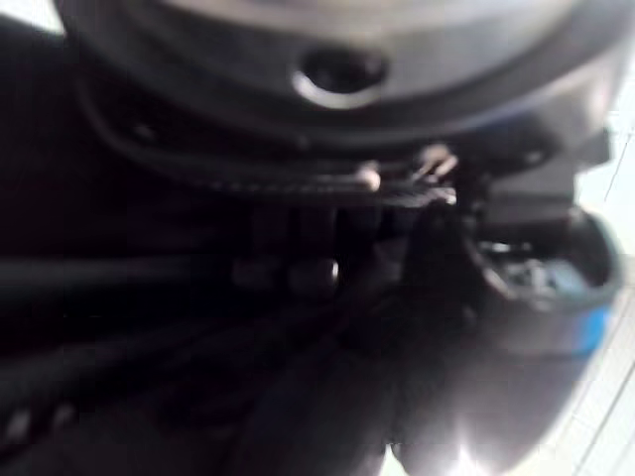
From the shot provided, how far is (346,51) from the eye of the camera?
0.04 metres

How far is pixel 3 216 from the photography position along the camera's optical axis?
70 mm

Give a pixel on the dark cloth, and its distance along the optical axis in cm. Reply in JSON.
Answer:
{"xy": [198, 377], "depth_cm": 7.3}

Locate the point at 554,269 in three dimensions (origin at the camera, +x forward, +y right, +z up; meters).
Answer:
(0.047, 0.035, -0.002)

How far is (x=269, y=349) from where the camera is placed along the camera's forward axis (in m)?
0.08

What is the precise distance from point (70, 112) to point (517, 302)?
0.350 feet

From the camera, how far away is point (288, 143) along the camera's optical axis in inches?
2.05

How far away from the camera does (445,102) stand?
4.5 centimetres

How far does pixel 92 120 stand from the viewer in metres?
0.06

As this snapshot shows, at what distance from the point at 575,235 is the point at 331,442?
2.34 inches

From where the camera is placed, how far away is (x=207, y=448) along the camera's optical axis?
0.06m

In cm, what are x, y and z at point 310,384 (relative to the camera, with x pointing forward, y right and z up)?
(6.7, -0.5, -3.0)

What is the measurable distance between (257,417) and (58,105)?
3.51 inches

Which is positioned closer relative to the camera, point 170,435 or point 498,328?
point 498,328

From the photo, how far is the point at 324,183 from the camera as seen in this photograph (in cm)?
6.1

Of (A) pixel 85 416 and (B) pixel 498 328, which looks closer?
(B) pixel 498 328
